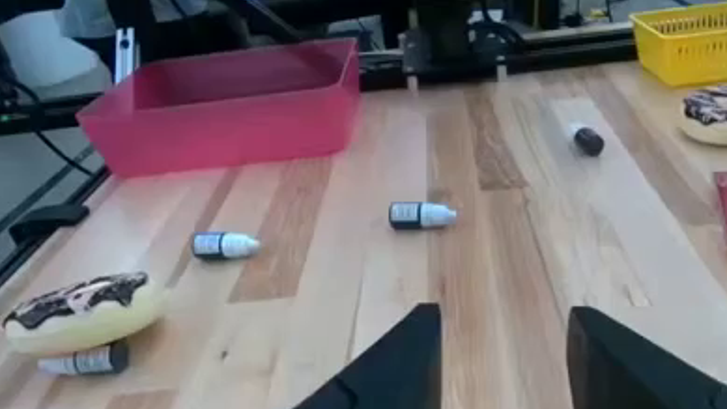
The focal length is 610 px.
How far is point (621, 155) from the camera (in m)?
0.526
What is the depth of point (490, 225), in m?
0.450
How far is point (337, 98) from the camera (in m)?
0.563
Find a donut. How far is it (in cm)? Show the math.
Position in the image: (88, 314)
Endpoints: (74, 284), (95, 346)
Span in the image = sqrt((95 - 74)**2 + (346 - 284)**2) = 65 px
Physical span ~ 3.8 cm
Depth = focal length * physical span / span in the image = 610 * 3.8 / 65 = 35.7 cm
